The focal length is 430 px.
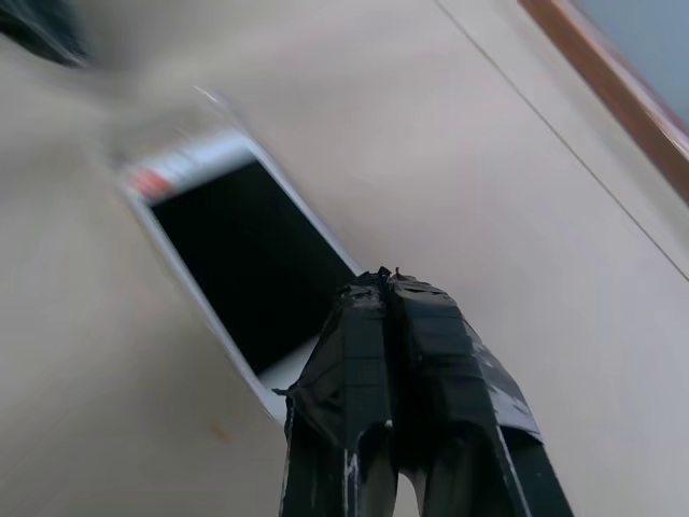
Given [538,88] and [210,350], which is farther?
[538,88]

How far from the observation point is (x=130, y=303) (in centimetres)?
14.5

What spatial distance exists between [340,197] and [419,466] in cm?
12.0

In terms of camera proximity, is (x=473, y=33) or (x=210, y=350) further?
(x=473, y=33)

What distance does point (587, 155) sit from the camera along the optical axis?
0.200 metres

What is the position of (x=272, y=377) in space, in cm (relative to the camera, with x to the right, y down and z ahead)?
(-2.2, 3.9, 13.9)

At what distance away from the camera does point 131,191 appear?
164mm

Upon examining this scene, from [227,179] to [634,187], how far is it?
18.4cm

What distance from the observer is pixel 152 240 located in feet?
0.514

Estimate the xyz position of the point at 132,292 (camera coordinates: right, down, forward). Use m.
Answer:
(-0.071, 0.012, 0.147)

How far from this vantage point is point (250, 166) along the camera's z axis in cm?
17.9

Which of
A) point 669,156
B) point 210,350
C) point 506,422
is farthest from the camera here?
point 669,156

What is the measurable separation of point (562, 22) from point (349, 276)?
189mm

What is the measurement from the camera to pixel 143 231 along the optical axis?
15.8 centimetres

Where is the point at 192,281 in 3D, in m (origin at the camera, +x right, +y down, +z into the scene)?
(-0.053, 0.009, 0.152)

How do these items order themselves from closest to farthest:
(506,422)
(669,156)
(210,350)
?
(506,422), (210,350), (669,156)

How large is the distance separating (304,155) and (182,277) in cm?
6.9

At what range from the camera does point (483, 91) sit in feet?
0.685

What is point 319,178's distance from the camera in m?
0.173

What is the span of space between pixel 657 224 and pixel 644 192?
1.7 centimetres

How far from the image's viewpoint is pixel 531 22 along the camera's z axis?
0.236 metres

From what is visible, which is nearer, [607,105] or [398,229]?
[398,229]

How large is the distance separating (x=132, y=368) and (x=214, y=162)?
88 mm
